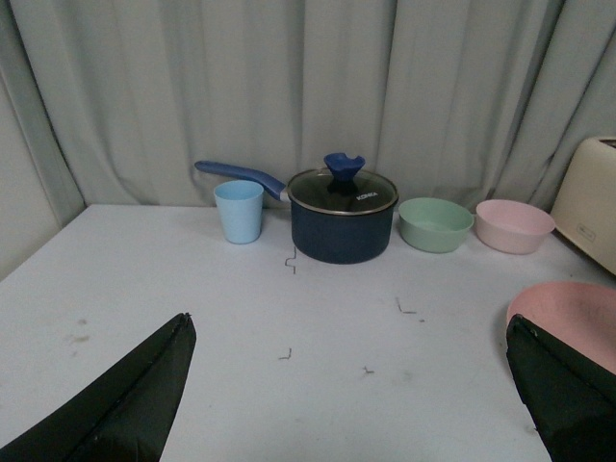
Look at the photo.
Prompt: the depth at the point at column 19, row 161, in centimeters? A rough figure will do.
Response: Approximately 57 centimeters.

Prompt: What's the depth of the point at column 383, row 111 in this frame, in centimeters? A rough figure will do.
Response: 61 centimeters or so.

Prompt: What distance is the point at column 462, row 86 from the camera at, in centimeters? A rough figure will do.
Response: Somewhere near 58 centimeters.

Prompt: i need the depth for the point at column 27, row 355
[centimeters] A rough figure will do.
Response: It's about 42 centimeters away.

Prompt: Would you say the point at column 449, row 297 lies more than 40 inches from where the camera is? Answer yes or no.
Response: no

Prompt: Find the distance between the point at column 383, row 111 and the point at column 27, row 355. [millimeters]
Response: They're about 574 millimeters apart.

